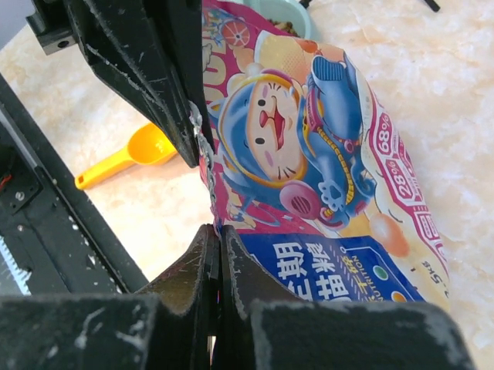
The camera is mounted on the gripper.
[request] What's nearer the fingertips, the orange-yellow scoop or the cat food bag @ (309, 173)?
(A) the cat food bag
(B) the orange-yellow scoop
[reply] A
